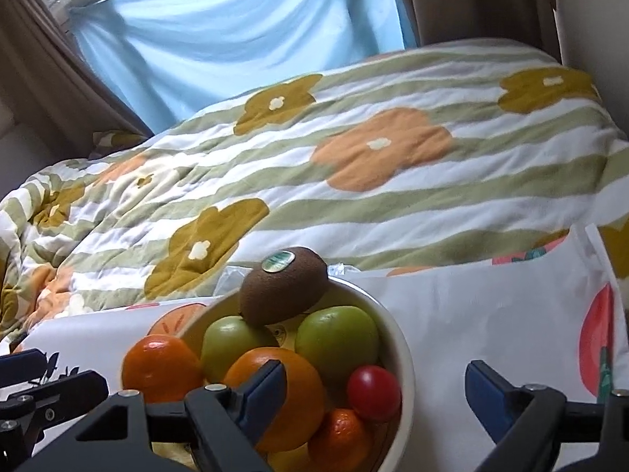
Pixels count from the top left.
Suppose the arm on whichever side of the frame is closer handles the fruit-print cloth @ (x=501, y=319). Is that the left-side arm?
No
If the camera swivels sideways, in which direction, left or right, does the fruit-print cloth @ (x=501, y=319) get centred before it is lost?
Right
